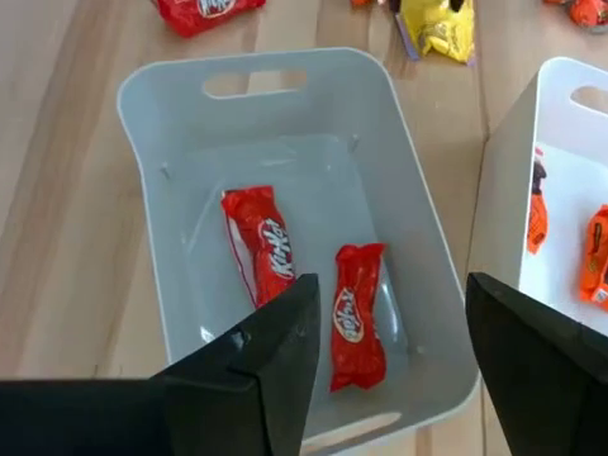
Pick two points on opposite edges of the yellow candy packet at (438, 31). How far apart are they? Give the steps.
Actual size ≈ 6.2 cm
Opposite edges: (402, 31), (474, 31)
Apparent size = 474 - 402 = 72 px
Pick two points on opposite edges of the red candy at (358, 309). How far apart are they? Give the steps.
Actual size ≈ 8.2 cm
Opposite edges: (358, 246), (358, 385)
Apparent size = 385 - 246 = 139 px
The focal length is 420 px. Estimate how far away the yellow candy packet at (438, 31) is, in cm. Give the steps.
Depth = focal length × actual size / apparent size = 420 × 6.2 / 72 = 36.2 cm
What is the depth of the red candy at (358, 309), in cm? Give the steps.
Depth = focal length × actual size / apparent size = 420 × 8.2 / 139 = 24.8 cm
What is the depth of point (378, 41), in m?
0.336
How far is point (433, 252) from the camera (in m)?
0.213
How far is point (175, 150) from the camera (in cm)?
25.4
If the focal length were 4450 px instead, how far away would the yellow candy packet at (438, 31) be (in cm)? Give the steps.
Depth = focal length × actual size / apparent size = 4450 × 6.2 / 72 = 383.2 cm
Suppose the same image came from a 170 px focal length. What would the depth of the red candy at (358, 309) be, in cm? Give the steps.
Depth = focal length × actual size / apparent size = 170 × 8.2 / 139 = 10.0 cm
